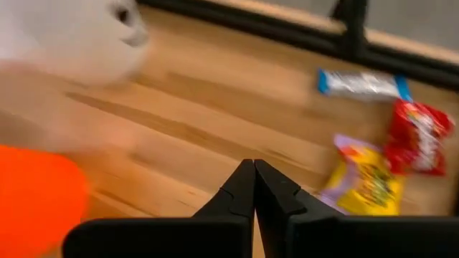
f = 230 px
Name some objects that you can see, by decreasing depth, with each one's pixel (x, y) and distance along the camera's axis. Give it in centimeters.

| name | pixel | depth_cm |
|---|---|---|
| blue silver candy bar | [362, 86] | 23.0 |
| orange object | [44, 196] | 22.3 |
| yellow candy packet | [361, 183] | 21.8 |
| red candy packet | [417, 130] | 21.6 |

